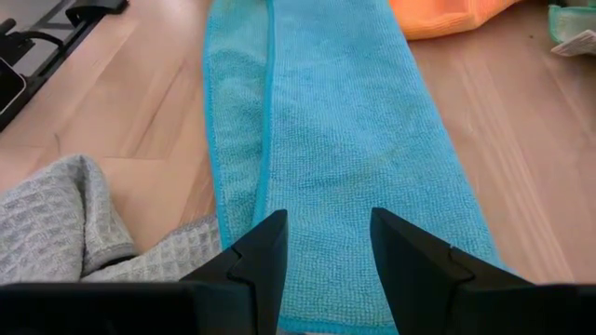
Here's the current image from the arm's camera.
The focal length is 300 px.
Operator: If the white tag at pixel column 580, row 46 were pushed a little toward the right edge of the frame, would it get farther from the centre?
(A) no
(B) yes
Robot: (B) yes
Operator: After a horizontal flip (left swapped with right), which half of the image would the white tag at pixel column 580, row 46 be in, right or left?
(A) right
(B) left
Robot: (B) left
